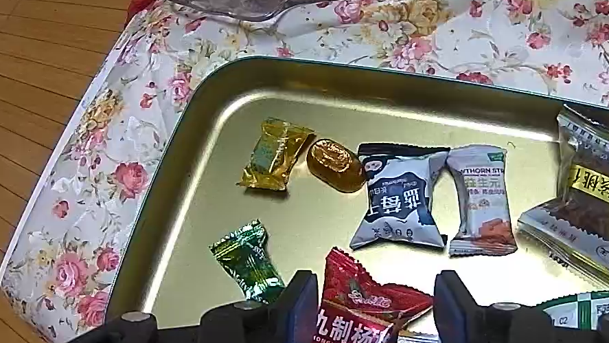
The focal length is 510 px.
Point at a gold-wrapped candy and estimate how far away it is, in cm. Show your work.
Pixel: (281, 141)
Edges: (254, 148), (294, 164)
Apparent size = √((294 - 254)² + (164 - 148)²) = 43 px
Real size ≈ 2.6 cm
Distance = focal length · real size / apparent size = 510 · 2.6 / 43 = 30.8 cm
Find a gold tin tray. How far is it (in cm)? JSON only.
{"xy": [171, 278], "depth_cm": 28.5}
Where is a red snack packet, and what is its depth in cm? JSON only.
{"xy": [362, 315], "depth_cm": 23.3}
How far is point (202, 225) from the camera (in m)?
0.297
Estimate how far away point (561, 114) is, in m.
0.268
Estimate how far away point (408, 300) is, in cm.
24.6
